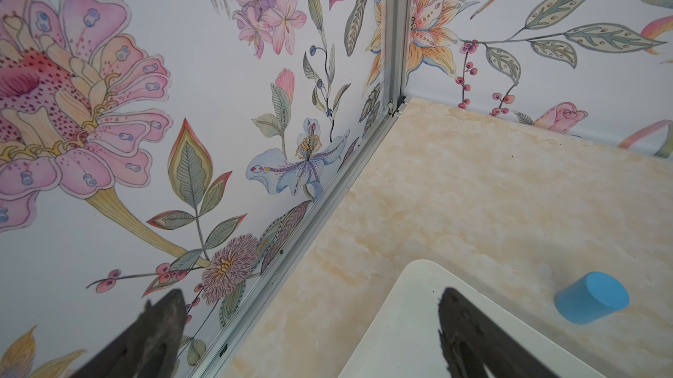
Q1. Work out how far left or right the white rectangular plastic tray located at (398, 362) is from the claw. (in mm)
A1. It comes to 87 millimetres right.

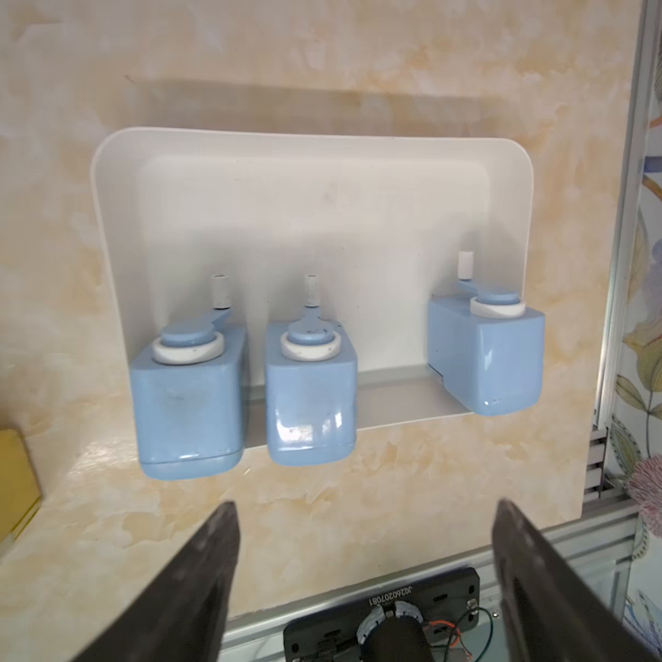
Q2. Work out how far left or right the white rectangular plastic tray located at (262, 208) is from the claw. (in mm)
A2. It comes to 73 millimetres left.

